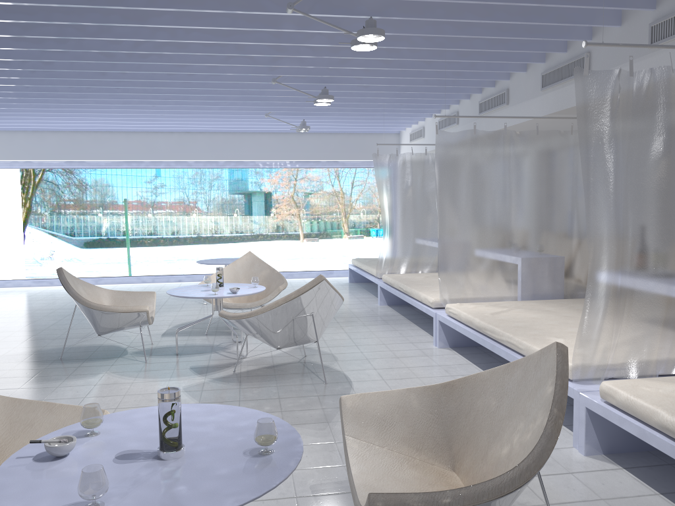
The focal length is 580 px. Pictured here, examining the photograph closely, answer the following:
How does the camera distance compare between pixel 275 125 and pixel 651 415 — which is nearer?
pixel 651 415

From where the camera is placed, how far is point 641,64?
12.7ft

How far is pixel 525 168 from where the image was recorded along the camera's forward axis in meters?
5.04

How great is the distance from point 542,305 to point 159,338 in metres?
3.46

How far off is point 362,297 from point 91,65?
4.31m

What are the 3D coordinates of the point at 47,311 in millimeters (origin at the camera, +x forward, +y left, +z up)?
(7087, 3520, -707)

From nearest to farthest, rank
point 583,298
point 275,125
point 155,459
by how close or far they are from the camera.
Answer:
point 155,459 → point 583,298 → point 275,125

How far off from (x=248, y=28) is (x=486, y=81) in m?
3.04

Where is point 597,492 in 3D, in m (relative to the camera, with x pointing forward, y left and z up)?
(2.48, -1.10, -1.02)

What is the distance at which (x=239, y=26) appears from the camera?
4020mm

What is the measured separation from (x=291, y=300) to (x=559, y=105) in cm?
284

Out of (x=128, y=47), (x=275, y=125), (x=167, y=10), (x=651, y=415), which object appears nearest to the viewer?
(x=651, y=415)

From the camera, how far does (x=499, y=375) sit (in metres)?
2.16

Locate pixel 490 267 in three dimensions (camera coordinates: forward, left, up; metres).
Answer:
(5.07, -1.32, -0.13)

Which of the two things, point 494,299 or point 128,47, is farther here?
point 494,299

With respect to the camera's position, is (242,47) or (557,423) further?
(242,47)

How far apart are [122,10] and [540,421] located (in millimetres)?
3643

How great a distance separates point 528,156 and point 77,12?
365 cm

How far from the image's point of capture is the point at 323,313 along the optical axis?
13.9 ft

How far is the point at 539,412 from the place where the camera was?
182 cm

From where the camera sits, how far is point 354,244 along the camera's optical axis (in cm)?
1181

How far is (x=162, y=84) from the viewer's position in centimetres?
596

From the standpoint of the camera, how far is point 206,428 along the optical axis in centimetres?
183
